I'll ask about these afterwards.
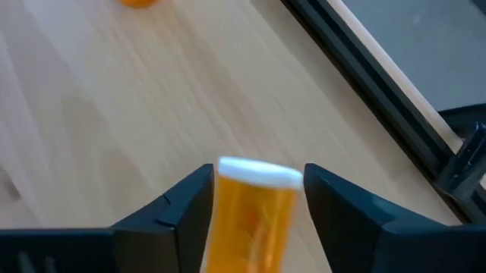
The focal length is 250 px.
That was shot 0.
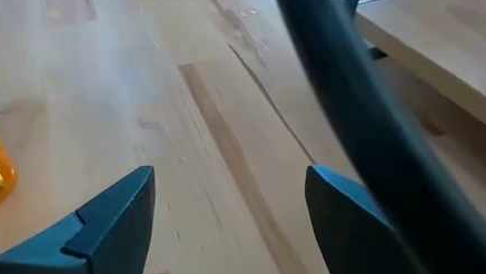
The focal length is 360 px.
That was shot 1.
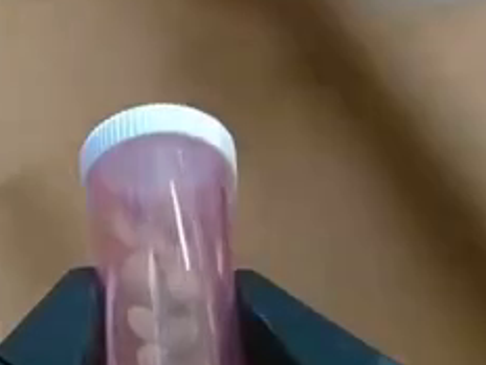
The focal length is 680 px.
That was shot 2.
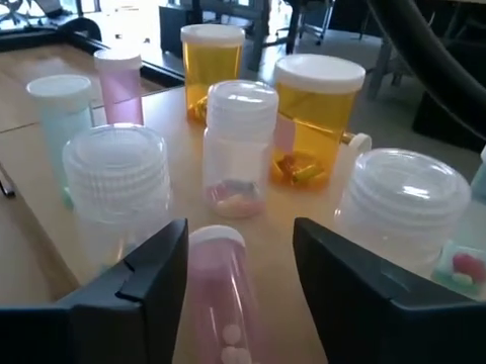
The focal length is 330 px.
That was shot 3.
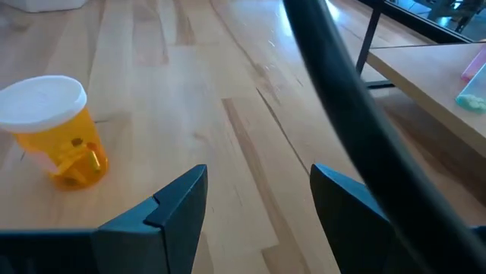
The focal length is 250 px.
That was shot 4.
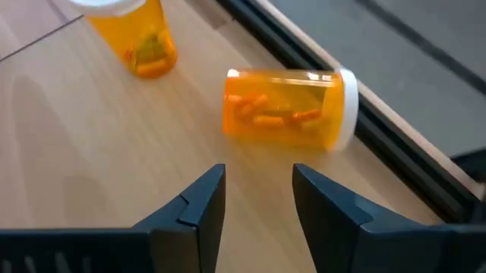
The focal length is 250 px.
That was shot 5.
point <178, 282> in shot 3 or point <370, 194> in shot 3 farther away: Point <370, 194> in shot 3.
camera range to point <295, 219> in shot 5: 18.0 cm.
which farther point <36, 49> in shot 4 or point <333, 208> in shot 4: Point <36, 49> in shot 4.
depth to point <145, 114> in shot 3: 27.6 cm.
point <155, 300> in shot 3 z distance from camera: 6.3 cm.
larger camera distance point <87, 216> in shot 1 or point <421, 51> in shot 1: Point <421, 51> in shot 1.
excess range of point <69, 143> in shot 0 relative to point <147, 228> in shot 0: 14.0 cm.
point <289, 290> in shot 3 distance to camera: 14.5 cm.
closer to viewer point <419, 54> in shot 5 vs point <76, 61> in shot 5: Point <76, 61> in shot 5.
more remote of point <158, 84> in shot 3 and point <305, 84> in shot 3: Point <158, 84> in shot 3.
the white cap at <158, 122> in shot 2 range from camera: 10.6 cm.
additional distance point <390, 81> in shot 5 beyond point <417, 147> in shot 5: 92.1 cm.
